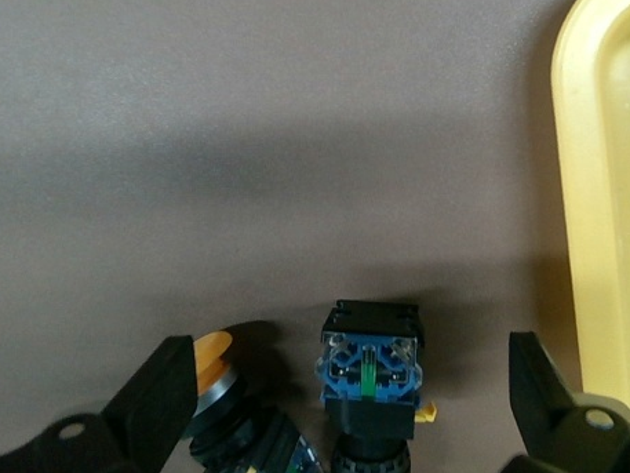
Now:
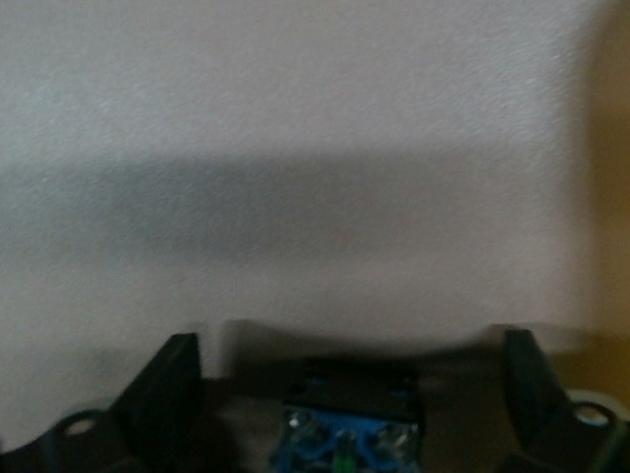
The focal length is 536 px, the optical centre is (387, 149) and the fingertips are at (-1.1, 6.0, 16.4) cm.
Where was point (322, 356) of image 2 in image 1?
[346, 297]
